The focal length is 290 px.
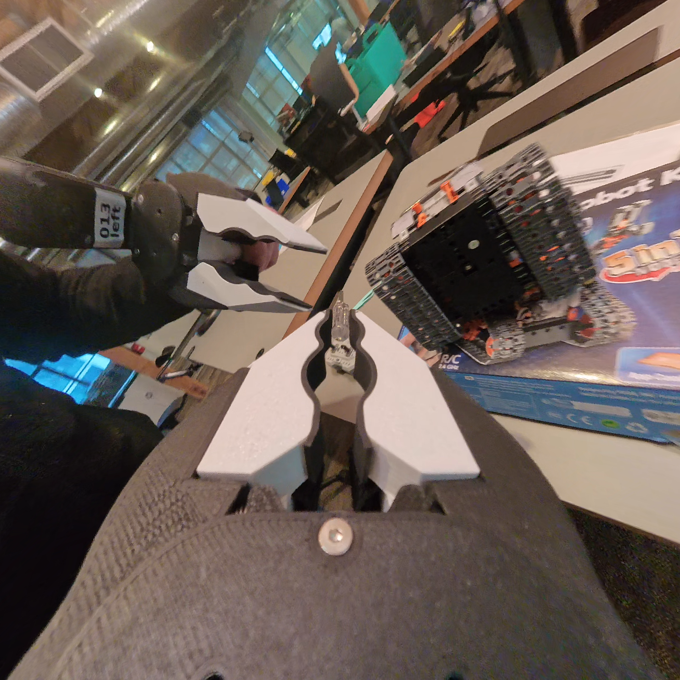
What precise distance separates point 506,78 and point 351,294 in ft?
9.49

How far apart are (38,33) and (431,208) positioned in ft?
13.36

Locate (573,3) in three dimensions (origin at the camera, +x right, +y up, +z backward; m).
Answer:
(1.534, 2.213, -1.873)

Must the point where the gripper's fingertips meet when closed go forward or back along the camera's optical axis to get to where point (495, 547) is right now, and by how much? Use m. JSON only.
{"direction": "back", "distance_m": 0.104}

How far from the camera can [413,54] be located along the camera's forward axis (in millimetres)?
4871

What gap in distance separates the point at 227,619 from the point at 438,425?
0.186 feet

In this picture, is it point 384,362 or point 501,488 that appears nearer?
point 501,488

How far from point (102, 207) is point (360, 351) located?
8.55 inches

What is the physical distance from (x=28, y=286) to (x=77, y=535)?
0.907ft

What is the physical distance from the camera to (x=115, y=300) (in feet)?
1.08

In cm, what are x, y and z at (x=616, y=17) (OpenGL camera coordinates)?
(133.8, 156.5, -138.3)

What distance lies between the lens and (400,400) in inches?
3.22

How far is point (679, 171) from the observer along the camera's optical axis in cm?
24.3

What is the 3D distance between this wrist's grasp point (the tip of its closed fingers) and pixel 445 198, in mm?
208

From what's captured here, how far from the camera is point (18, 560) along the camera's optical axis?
0.508 ft

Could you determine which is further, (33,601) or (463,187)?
(463,187)

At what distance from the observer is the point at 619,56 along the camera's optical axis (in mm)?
452

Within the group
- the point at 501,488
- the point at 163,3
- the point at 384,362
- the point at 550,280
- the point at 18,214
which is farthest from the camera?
the point at 163,3

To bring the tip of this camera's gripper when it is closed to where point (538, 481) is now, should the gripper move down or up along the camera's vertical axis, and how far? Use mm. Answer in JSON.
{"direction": "down", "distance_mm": 46}

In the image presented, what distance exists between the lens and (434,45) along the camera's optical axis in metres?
1.75

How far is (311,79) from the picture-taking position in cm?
205.4

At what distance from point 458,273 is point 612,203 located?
16.8cm

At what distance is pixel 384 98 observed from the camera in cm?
192.5

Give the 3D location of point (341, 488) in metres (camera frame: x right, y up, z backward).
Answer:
(0.009, -0.702, -1.345)

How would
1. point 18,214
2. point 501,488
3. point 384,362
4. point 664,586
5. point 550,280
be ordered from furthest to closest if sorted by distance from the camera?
point 664,586 → point 550,280 → point 18,214 → point 384,362 → point 501,488

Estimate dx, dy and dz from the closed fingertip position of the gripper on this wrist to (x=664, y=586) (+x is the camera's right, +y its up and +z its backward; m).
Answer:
(0.696, -0.544, -0.459)

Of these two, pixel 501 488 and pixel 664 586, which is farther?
pixel 664 586
